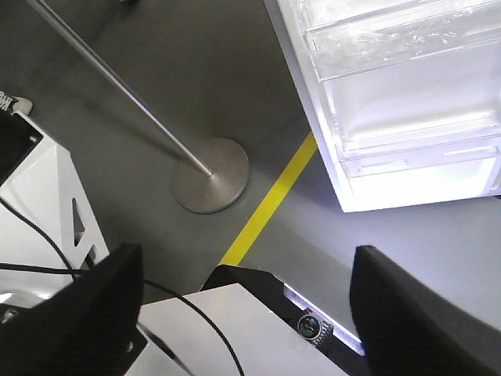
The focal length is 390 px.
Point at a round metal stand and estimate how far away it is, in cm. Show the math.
Position in the image: (204, 195)
Edge pixels: (179, 201), (245, 152)
Size in the image = √((245 − 179)² + (201 − 152)²) = 82 px
Actual size ≈ 28.7 cm
Distance from the camera = focal length × actual size / size in the image = 390 × 28.7 / 82 = 136.5 cm
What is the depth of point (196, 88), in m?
1.586
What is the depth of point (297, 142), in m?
1.263
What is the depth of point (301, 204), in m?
1.157
